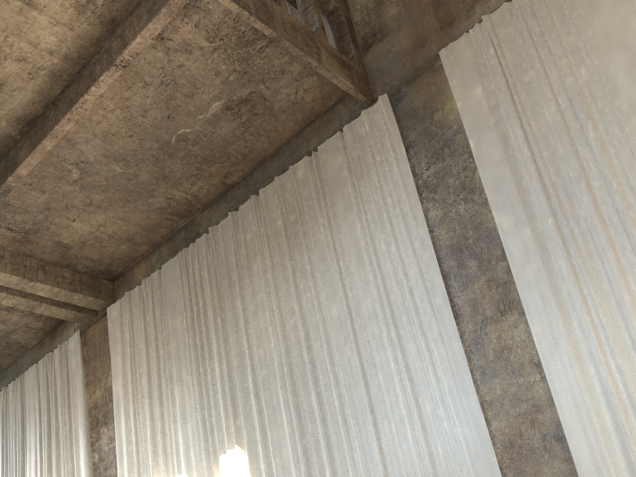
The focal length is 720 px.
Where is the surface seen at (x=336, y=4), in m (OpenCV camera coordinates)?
(0.31, -3.86, 12.65)

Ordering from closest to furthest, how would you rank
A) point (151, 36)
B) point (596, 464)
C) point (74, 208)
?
point (596, 464) < point (151, 36) < point (74, 208)

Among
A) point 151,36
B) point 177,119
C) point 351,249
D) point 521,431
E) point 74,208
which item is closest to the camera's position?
point 521,431

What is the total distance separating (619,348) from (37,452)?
1288cm

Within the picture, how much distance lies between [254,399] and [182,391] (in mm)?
1990

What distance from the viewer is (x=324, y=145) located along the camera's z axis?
12.1 meters

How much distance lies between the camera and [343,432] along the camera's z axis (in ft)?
32.5

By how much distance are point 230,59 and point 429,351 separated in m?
5.33

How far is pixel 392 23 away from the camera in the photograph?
12.1 metres

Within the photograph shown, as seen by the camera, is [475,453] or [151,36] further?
[151,36]

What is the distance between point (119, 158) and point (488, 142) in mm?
6283

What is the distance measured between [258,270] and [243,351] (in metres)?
1.42

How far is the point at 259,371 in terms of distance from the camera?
1140 centimetres

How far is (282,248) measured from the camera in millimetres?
11992

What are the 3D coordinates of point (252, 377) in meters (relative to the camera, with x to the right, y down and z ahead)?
(-1.07, 2.25, 11.50)

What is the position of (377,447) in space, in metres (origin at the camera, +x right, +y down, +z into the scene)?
(0.81, 2.79, 9.36)

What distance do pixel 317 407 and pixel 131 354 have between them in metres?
5.26

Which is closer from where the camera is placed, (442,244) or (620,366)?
(620,366)

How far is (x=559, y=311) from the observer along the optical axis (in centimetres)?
832

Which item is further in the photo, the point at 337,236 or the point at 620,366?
the point at 337,236

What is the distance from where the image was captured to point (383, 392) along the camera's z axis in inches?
382

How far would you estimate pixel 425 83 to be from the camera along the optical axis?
36.7 ft

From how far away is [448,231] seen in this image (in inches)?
394
